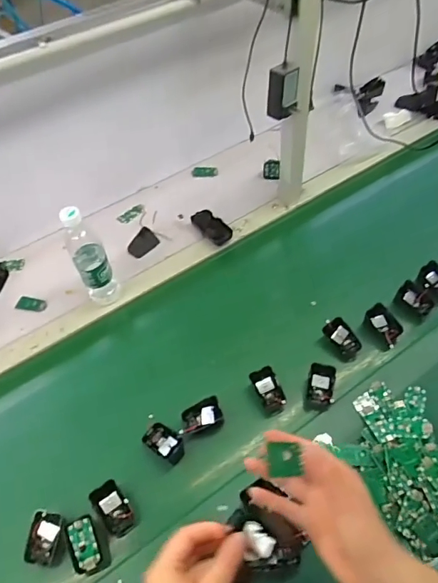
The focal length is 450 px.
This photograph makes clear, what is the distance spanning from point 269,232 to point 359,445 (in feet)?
1.565

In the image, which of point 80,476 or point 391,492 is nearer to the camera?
point 391,492

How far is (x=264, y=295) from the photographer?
926 mm

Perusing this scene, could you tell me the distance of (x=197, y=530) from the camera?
413mm

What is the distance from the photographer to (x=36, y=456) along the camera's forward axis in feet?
3.068

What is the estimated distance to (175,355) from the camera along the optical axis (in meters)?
0.985

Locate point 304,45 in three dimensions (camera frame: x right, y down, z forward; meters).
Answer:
(0.148, -0.424, 0.777)

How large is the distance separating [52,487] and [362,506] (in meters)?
0.751

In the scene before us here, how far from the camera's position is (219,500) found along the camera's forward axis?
0.717m

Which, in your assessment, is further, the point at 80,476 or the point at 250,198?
the point at 250,198

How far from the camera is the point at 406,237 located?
2.951 feet

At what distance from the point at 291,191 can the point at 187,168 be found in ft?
0.966

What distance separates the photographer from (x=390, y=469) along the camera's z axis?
68.1 centimetres

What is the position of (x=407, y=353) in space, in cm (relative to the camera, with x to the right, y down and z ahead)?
(34.6, 11.5, 82.9)

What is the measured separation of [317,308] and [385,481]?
1.083ft

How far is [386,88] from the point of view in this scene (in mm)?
1286

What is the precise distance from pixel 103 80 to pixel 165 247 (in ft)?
1.277

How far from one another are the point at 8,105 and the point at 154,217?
37.7 cm

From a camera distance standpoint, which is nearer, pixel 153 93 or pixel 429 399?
pixel 429 399

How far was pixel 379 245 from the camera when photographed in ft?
2.948

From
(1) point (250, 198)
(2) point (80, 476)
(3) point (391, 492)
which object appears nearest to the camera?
(3) point (391, 492)

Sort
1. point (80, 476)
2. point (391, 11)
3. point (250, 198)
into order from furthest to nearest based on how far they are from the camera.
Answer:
point (391, 11), point (250, 198), point (80, 476)

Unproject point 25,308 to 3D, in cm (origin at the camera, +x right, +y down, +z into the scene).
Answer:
(-39.8, 3.6, 92.7)
